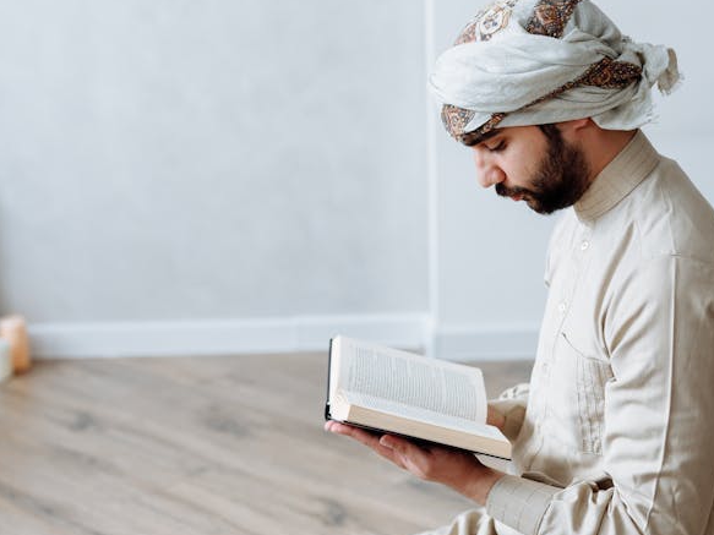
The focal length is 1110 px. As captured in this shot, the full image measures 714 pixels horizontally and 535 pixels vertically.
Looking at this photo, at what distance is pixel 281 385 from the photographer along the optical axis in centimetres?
347

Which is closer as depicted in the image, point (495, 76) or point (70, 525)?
point (495, 76)

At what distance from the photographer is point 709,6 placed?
3.40m

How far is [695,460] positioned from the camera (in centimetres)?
127

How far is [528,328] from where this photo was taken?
12.0 ft

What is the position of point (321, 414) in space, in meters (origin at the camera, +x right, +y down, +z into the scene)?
(-0.10, 0.43, 3.25)

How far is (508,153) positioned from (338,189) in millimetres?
2356

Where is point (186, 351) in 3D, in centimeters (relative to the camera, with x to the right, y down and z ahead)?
(-58, 29, 379)

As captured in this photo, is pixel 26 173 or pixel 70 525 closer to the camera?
pixel 70 525

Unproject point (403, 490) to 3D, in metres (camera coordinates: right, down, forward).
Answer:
(0.11, 0.55, 2.74)

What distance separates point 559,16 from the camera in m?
1.33

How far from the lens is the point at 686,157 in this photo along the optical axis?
354cm

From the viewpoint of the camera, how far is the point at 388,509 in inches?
104

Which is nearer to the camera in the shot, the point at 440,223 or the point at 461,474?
the point at 461,474

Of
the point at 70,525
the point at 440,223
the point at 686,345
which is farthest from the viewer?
the point at 440,223

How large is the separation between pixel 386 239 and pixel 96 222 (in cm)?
98

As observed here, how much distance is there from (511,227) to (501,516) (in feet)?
7.49

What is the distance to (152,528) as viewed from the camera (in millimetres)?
2550

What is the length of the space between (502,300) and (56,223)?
1.51 meters

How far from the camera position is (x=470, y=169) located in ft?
11.6

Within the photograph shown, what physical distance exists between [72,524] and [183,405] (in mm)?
778

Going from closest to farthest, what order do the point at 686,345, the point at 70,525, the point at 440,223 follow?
the point at 686,345, the point at 70,525, the point at 440,223

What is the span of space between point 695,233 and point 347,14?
2452 mm
